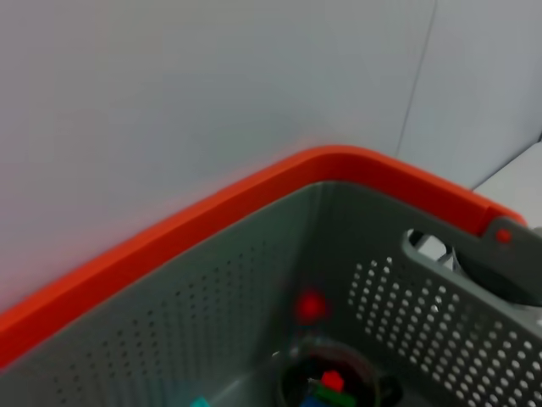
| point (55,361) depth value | 10.4 inches |
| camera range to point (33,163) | 8.6 inches |
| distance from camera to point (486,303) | 13.3 inches |
